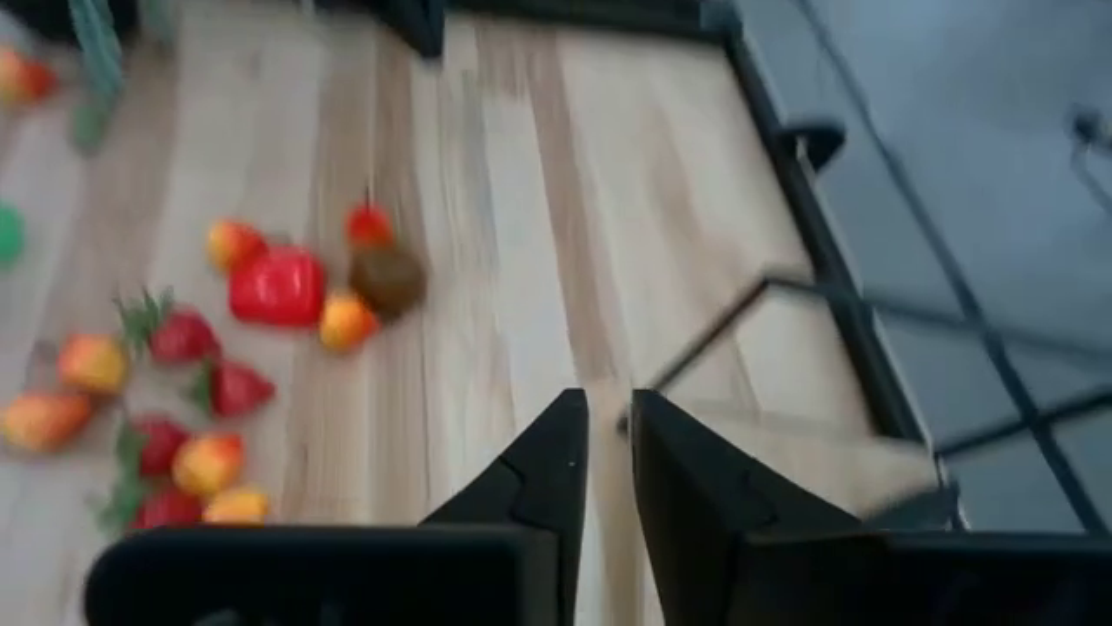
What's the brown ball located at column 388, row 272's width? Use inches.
That'd be about 2.0 inches.
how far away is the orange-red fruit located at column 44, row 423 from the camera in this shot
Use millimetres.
That's 272 millimetres.
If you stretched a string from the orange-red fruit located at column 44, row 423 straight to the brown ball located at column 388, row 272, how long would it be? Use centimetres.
I get 18.3 centimetres.
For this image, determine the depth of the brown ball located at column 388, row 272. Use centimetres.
Roughly 35.2 centimetres.
